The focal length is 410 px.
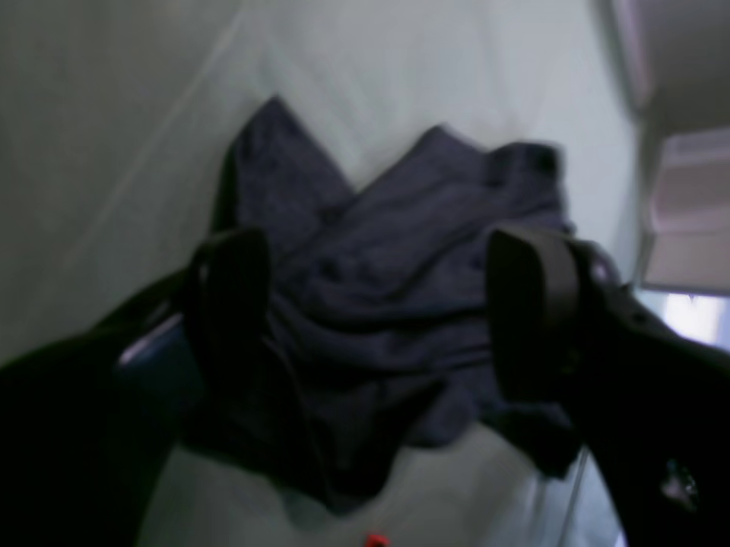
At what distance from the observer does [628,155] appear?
0.563m

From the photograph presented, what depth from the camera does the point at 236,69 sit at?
19.0cm

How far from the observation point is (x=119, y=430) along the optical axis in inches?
2.59

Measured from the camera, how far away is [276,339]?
0.675 ft

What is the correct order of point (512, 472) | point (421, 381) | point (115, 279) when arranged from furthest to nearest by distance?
point (512, 472)
point (421, 381)
point (115, 279)

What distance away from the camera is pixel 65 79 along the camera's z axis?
14.9 centimetres

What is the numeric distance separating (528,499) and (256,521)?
0.314 meters

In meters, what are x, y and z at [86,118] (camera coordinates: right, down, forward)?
(-0.100, -0.056, 0.153)

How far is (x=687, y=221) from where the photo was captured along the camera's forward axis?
64.5cm

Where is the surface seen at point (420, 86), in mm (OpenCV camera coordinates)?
(37, -122, 270)

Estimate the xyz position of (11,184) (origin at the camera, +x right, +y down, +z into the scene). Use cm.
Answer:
(-11.6, -2.9, 14.0)

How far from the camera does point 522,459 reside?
39.9 centimetres

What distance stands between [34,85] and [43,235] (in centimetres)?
5.1

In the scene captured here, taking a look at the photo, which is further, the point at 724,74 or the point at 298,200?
the point at 724,74

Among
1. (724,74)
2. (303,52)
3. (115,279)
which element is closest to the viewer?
(115,279)

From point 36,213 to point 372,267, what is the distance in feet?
0.509

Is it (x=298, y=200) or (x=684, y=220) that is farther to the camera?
(x=684, y=220)

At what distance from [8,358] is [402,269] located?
0.622ft

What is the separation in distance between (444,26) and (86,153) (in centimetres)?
24.1

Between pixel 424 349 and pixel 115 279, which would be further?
pixel 424 349

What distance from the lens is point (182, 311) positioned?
78 millimetres

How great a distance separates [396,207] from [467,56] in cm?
13.8

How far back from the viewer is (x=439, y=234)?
0.283 m
